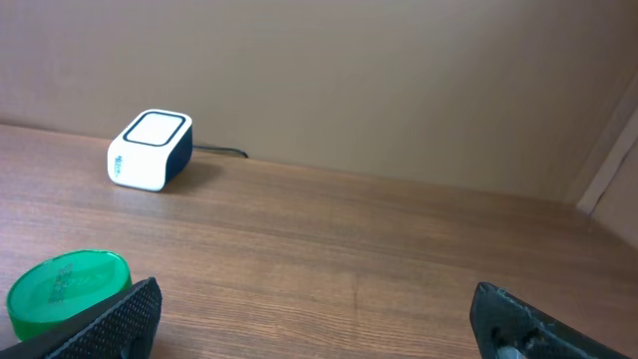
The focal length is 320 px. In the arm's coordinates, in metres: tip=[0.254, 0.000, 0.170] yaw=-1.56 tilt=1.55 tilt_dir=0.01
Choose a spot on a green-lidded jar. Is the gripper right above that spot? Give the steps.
Green-lidded jar: pixel (78, 278)
Spot straight below the gripper: below the image
Offset right in the image ≈ -0.146 m
Offset up in the image ≈ 0.092 m
Image right, in the arm's axes = (cos(yaw), sin(yaw)) = (cos(-1.56), sin(-1.56)) = (0.011, -1.000)
Image up, in the arm's axes = (-sin(yaw), cos(yaw)) = (1.000, 0.011)
Move = offset right × image right + offset up × image up = -0.146 × (0.011, -1.000) + 0.092 × (1.000, 0.011) = (0.090, 0.147) m
Target = tip + move = (0.254, 0.000) + (0.090, 0.147) = (0.344, 0.147) m
Distance to move = √(0.090² + 0.147²) = 0.172 m
Lined up (within 0.02 m)? 0.172 ≥ 0.02, so no
